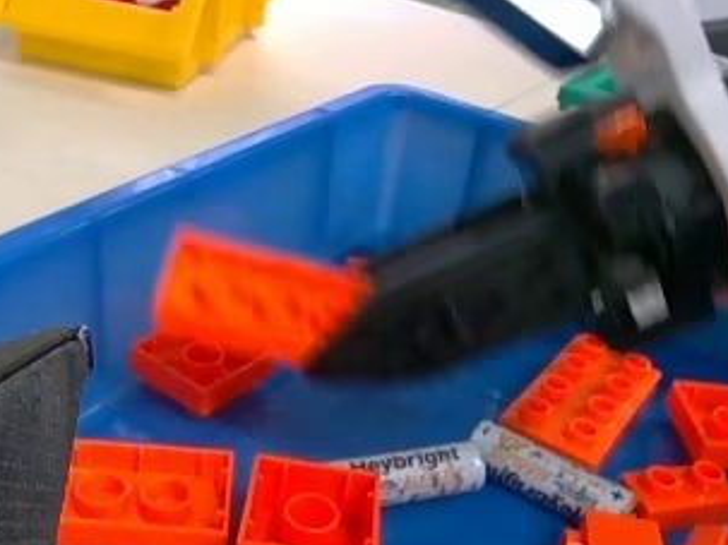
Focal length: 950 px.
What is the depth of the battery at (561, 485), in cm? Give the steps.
True size ≈ 4.2 cm
Edge pixels: (475, 443), (617, 512)
Size in the image = √((617 − 475)² + (512 − 443)²) = 158 px
Distance from the camera = focal length × true size / size in the image = 950 × 4.2 / 158 = 25.3 cm
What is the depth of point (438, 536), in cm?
24.3
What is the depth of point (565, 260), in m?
0.224
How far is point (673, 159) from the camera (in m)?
0.212
